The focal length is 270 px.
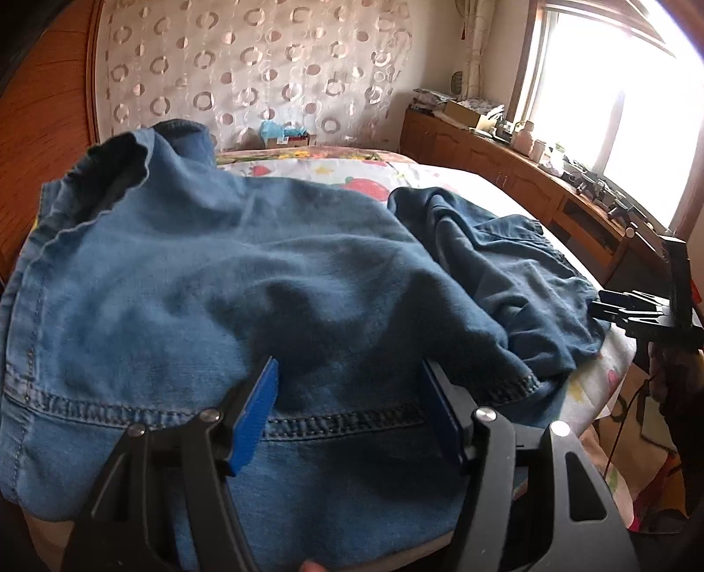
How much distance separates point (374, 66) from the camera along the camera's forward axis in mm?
1491

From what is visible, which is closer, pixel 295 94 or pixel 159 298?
pixel 159 298

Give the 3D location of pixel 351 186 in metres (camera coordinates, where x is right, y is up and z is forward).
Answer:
(0.002, 0.140, 0.340)

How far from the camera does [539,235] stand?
0.316 meters

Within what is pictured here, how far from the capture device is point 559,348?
0.114 metres

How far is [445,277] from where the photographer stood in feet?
0.448

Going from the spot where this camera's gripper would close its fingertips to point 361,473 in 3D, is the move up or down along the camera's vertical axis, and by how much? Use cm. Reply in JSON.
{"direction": "down", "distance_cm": 3.9}

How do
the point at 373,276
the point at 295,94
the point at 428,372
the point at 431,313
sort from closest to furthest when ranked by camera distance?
the point at 428,372 < the point at 431,313 < the point at 373,276 < the point at 295,94

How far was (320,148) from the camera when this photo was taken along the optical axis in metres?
1.307

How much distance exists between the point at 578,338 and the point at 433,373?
21.0 centimetres

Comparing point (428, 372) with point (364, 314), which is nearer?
point (428, 372)

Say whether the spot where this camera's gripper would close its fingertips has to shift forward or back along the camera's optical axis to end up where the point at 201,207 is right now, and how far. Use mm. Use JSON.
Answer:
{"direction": "forward", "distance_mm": 32}

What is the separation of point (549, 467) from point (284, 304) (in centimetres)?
12.9

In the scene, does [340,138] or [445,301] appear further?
[340,138]

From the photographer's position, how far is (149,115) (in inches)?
45.89

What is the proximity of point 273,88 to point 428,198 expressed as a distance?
187.3 cm

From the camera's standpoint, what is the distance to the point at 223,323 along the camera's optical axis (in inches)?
4.88

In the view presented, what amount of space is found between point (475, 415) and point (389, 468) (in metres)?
0.047

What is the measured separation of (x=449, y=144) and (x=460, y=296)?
190.8cm

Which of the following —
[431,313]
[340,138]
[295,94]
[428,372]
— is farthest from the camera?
[340,138]

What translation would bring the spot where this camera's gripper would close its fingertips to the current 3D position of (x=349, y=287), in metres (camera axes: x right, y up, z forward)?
(0.000, 0.037, 0.013)

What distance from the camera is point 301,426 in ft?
0.335

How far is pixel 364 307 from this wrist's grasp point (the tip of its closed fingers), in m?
0.028

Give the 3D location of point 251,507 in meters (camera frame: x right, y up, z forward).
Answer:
(-0.037, -0.082, 0.075)

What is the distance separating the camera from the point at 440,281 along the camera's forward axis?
133 mm

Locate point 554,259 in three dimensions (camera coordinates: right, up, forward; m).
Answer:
(0.265, 0.043, 0.275)

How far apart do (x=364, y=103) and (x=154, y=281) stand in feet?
7.062
